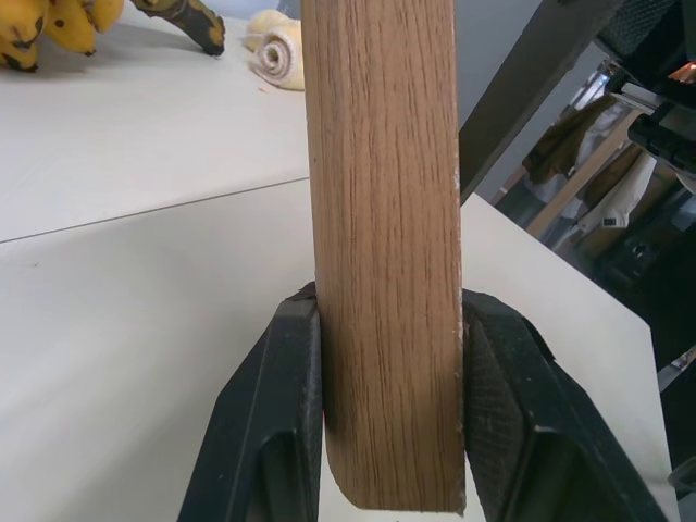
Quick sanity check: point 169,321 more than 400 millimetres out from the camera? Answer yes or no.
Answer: No.
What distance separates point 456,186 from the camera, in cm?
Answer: The depth is 8.0 centimetres.
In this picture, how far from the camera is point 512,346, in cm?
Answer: I'd estimate 7.2 centimetres.
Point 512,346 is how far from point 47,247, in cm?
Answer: Approximately 21.4 centimetres.
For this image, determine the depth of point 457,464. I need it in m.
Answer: I'd say 0.081 metres.
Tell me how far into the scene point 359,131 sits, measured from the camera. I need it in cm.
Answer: Estimated at 8.1 centimetres.
